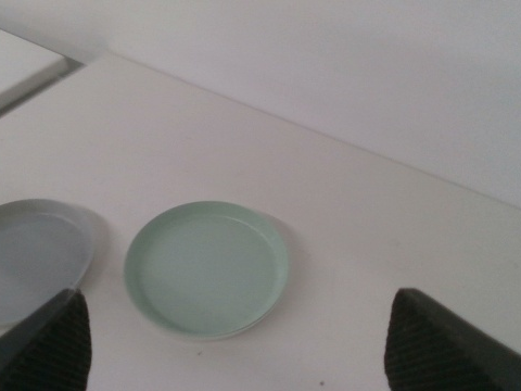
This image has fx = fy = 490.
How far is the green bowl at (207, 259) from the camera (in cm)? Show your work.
Real size ≈ 17.9 cm
Opposite edges: (129, 249), (282, 288)
Apparent size = √((282 − 129)² + (288 − 249)²) = 158 px
Depth = focal length × real size ÷ apparent size = 490 × 17.9 ÷ 158 = 55.5 cm
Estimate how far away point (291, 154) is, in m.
0.688
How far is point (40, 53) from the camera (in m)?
0.914
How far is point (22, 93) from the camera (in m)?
0.872
